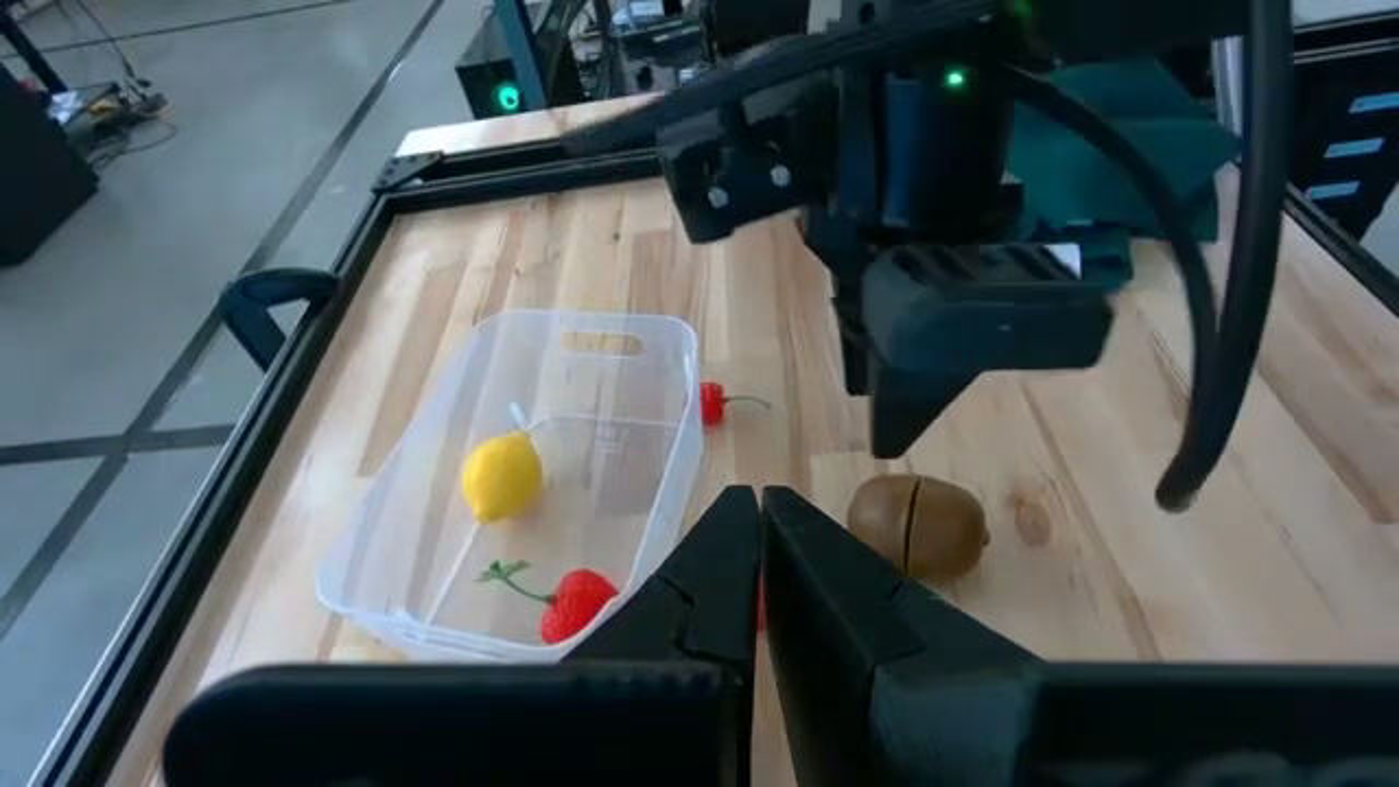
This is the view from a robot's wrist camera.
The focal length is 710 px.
Prompt: pos of the tupperware relative to cam, x right, y down, z forward, in centimeters
Response: [-18.3, 7.6, 43.2]

Prompt: How many centimeters is the yellow lemon from the camera along each axis? The axes are x right, y down, z forward; give signed x, y, z.
Response: [-11.8, 4.4, 41.6]

